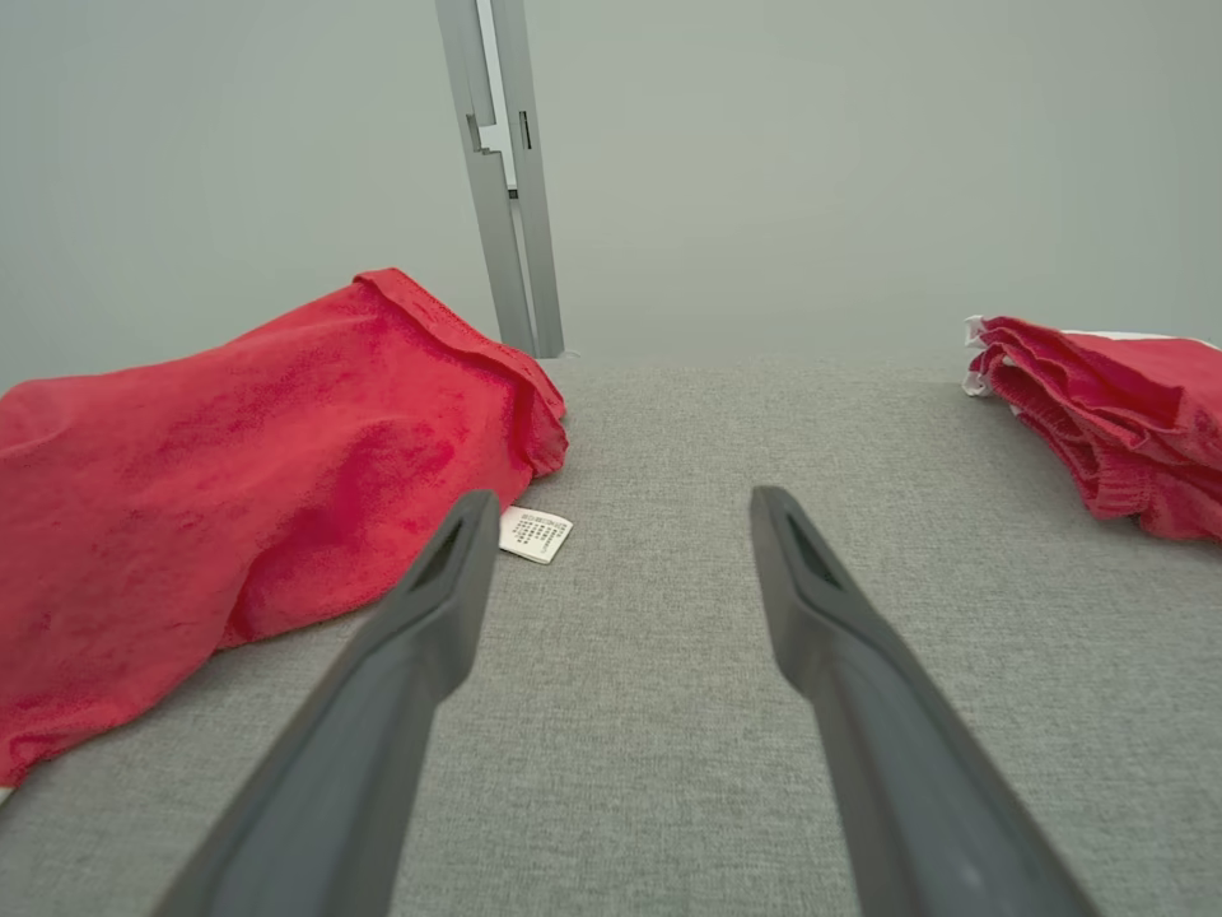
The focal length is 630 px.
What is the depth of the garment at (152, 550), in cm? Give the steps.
True size ≈ 10.9 cm
Opposite edges: (63, 377), (208, 656)
Apparent size = sqrt((208 - 63)^2 + (656 - 377)^2) = 314 px
Depth = focal length * true size / apparent size = 630 * 10.9 / 314 = 21.9 cm
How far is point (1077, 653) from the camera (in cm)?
20.7
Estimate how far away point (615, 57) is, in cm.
59.6
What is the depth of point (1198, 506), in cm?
22.8
